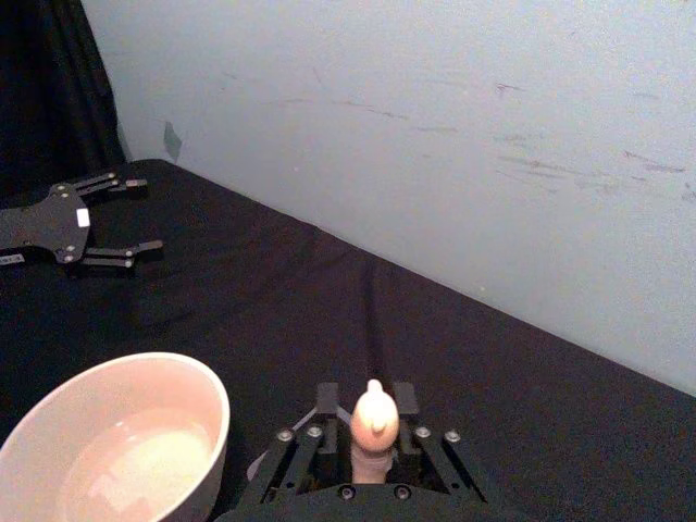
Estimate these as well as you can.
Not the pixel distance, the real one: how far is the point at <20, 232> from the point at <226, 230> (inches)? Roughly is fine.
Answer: 11 in
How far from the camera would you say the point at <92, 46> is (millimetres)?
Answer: 802 mm
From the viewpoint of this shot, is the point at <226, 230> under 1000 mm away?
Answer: Yep
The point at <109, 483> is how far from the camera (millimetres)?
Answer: 286 mm
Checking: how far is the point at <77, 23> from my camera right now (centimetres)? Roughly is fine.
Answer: 78 cm
